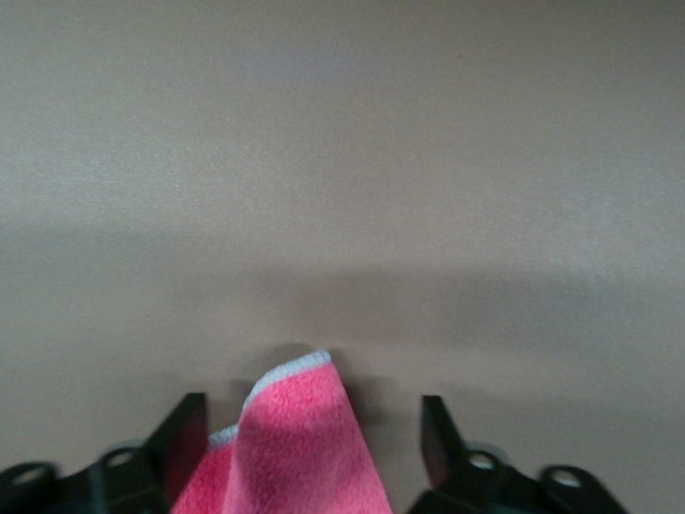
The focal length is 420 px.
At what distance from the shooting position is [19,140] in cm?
16.4

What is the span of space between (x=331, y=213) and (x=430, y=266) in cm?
4.5

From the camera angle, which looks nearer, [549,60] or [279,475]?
[279,475]

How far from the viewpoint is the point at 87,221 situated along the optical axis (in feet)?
0.54

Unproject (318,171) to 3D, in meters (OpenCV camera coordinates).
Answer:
(-0.011, -0.034, 0.165)

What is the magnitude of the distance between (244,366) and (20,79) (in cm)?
14.4

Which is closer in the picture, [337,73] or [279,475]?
[279,475]

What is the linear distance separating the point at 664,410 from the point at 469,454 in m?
0.12

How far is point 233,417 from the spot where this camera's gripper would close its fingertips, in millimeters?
37

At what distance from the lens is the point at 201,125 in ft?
0.54

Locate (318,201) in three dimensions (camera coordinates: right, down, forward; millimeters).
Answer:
(-11, -23, 166)

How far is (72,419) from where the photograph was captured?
170 mm

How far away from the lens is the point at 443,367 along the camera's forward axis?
6.68 inches

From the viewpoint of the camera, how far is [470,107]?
16.4cm

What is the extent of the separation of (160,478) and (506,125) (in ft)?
0.56

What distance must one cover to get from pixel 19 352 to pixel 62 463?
4.9cm

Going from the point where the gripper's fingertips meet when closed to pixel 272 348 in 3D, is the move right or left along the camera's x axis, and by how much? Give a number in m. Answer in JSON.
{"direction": "left", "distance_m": 0.019}

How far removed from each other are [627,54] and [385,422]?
0.581ft

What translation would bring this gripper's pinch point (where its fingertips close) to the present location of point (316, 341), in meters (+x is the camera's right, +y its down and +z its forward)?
(-0.001, -0.026, 0.005)

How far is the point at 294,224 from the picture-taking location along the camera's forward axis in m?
0.17

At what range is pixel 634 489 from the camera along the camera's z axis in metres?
0.17

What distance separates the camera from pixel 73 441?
17.1 cm

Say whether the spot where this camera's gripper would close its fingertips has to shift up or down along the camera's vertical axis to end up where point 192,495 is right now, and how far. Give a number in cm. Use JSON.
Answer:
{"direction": "down", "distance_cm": 3.0}

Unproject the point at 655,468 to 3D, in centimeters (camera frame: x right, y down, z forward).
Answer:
(13.0, 8.8, 17.2)
